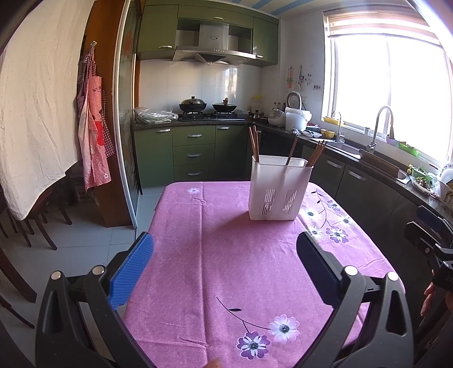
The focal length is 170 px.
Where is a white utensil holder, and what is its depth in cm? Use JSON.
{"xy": [277, 185], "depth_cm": 39.1}
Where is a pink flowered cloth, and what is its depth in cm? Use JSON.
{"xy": [225, 288], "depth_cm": 26.8}
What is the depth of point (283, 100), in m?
1.964
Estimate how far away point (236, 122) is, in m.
1.860
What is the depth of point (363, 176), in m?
0.742
